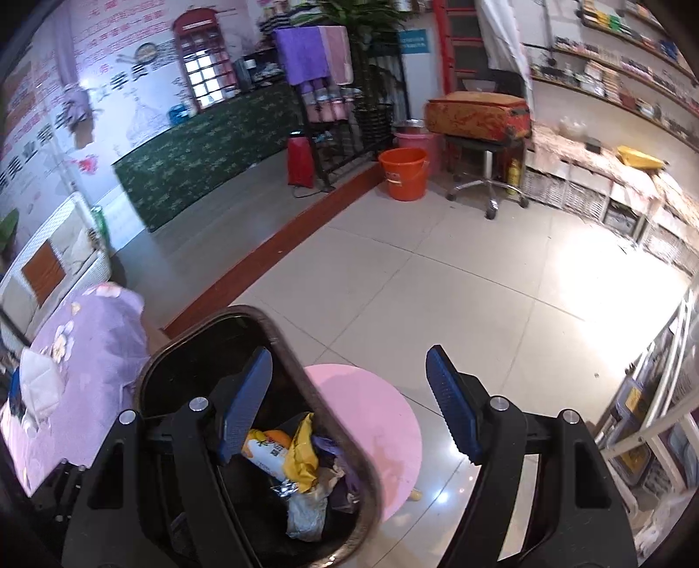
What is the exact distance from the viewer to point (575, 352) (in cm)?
67.5

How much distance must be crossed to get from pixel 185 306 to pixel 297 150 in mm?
1084

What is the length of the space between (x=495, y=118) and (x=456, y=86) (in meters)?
0.622

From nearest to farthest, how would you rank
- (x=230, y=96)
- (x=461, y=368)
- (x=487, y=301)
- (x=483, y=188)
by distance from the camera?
(x=461, y=368), (x=487, y=301), (x=483, y=188), (x=230, y=96)

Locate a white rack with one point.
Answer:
[647, 415]

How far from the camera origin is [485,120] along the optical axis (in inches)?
36.62

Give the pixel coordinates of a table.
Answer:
[83,350]

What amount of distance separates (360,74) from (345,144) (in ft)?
1.654

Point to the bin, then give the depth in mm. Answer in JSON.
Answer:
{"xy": [302, 379], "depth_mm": 217}

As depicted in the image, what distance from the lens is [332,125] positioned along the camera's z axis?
136.2 cm

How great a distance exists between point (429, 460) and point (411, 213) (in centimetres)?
119.2

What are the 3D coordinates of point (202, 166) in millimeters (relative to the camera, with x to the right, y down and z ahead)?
(-1292, -1023, 1919)

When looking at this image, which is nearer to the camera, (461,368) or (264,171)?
(461,368)

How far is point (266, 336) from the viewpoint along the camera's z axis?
0.266 meters

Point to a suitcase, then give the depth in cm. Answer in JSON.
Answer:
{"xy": [481, 118], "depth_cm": 93.8}

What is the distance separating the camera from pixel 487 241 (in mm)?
1142

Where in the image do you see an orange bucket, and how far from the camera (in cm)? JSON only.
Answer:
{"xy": [403, 173], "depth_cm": 137.5}

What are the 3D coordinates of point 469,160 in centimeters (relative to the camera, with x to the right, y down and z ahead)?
(78.9, -83.0, 153.9)

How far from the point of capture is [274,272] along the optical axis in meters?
1.289

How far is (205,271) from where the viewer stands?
119.9 cm

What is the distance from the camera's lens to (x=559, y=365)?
2.190 feet

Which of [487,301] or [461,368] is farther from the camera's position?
[487,301]
